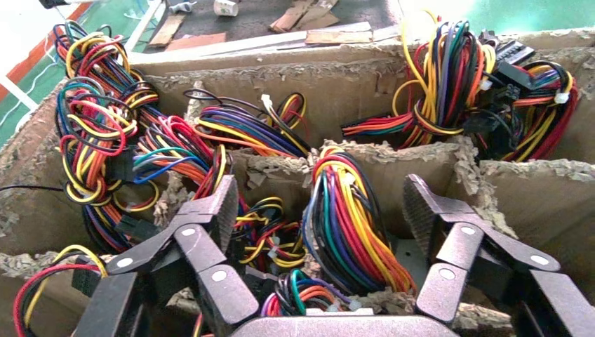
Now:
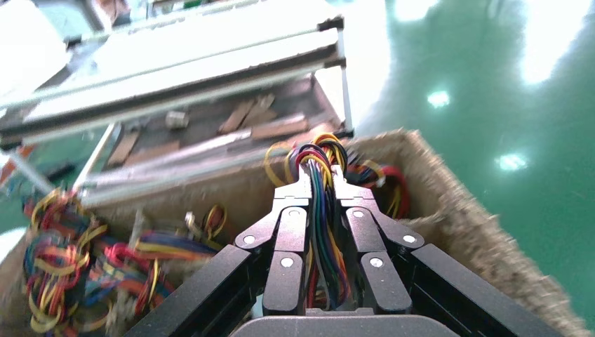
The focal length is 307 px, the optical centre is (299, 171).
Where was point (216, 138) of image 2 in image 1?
[266, 36]
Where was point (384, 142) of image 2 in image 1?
[562, 43]
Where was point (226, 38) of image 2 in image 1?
out of view
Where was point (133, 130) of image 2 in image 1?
[178, 12]
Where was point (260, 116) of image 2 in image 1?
[318, 19]
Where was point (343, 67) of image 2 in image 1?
out of view
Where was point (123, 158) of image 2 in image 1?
[166, 42]
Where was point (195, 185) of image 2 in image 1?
[275, 60]
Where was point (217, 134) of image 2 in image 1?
[268, 32]
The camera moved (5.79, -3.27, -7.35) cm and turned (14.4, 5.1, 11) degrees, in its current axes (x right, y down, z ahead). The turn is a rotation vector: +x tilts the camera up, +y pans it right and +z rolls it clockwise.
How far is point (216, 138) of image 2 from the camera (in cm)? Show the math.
Match in image 1: (266, 36)
Lens distortion: small
With the camera's turn undone = (266, 36) rotated by (-14.4, -5.1, -11) degrees = (225, 129)
Disparity in x = 225 − 216 = 9 px, too small to triangulate
Depth by eye ≈ 139.4 cm
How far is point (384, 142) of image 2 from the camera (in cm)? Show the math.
Match in image 1: (562, 43)
Lens distortion: small
With the camera's turn undone = (562, 43) rotated by (-14.4, -5.1, -11) degrees = (482, 93)
Disparity in x = 482 − 384 = 98 px
Pixels from centre = 482 − 299 = 183 px
Depth = (focal length × move right − pixels from centre × move ahead) / disparity = (307 × 5.79 − 183 × (-7.35)) / 98 = (1777.53 − (-1345.05)) / 98 = 3122.58 / 98 = 31.9 cm
